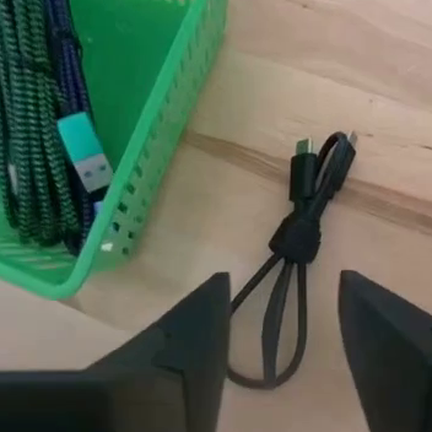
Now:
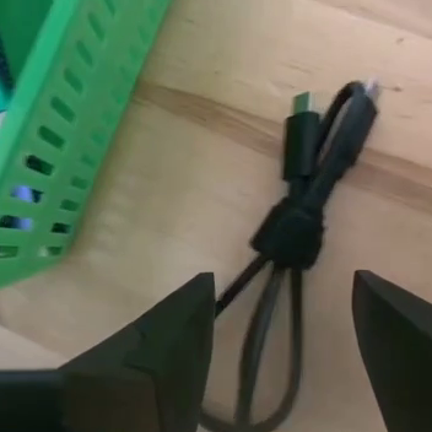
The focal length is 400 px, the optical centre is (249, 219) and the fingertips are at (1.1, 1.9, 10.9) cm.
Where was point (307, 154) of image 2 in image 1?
[307, 182]
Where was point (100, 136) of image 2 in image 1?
[159, 169]
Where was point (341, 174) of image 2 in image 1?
[332, 196]
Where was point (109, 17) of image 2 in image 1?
[174, 90]
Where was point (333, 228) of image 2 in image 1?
[326, 234]
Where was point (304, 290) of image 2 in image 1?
[307, 278]
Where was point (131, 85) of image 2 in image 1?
[179, 133]
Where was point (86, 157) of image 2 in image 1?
[150, 184]
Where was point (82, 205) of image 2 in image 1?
[144, 219]
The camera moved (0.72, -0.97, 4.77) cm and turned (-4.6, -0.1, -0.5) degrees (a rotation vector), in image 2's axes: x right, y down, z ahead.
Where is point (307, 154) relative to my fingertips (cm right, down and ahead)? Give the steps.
In image 1: (307, 182)
Lens distortion: small
Without the rotation = (307, 182) rotated by (4.6, 0.1, 0.5) degrees = (309, 150)
Disparity in y = 150 − 154 = -4 px, too small to triangulate
Depth ≈ 12.0 cm
Right of the camera = (x − centre x) × depth ÷ focal length = (307 − 249) × 12.0 ÷ 400 = 1.7 cm
Down from the camera = (y − centre y) × depth ÷ focal length = (154 − 219) × 12.0 ÷ 400 = -1.9 cm
From the fingertips = (right, down, depth) − fingertips = (1.7, -1.9, 12.0) − (1.1, 1.9, 10.9) = (0.6, -3.8, 1.1) cm
Between the fingers? no
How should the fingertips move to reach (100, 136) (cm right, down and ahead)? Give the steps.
In image 1: (159, 169)
Lens distortion: small
Without the rotation = (159, 169) rotated by (4.6, 0.1, 0.5) degrees = (159, 135)
Disparity in x = 159 − 100 = 59 px
Pixels from centre = 159 − 249 = -90 px
Depth = (focal length × move right − pixels from centre × move ahead) ÷ disparity = (400 × 0.72 − (-90) × 4.77) ÷ 59 = (288 − (-429.3)) ÷ 59 = 717.3 ÷ 59 = 12.2 cm
Right of the camera = (x − centre x) × depth ÷ focal length = (100 − 249) × 12.2 ÷ 400 = -4.5 cm
Down from the camera = (y − centre y) × depth ÷ focal length = (136 − 219) × 12.2 ÷ 400 = -2.5 cm
From the fingertips = (right, down, depth) − fingertips = (-4.5, -2.5, 12.2) − (1.1, 1.9, 10.9) = (-5.6, -4.4, 1.3) cm
Between the fingers? no
